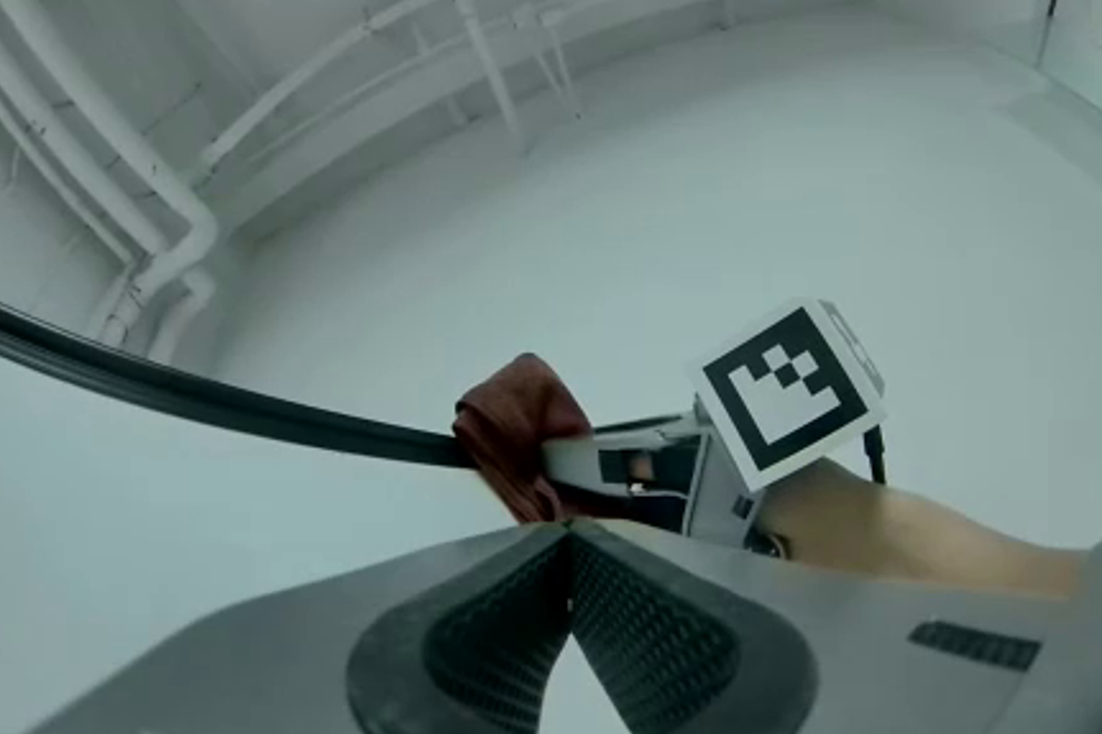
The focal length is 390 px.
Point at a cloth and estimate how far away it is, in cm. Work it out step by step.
Pixel: (520, 407)
Endpoints: (489, 482), (583, 416)
Size in the image = √((583 − 489)² + (482 − 416)²) = 115 px
True size ≈ 7.7 cm
Distance from the camera = focal length × true size ÷ size in the image = 390 × 7.7 ÷ 115 = 26.1 cm
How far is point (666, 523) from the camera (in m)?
0.205
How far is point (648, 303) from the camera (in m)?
0.839
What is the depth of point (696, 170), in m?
1.023
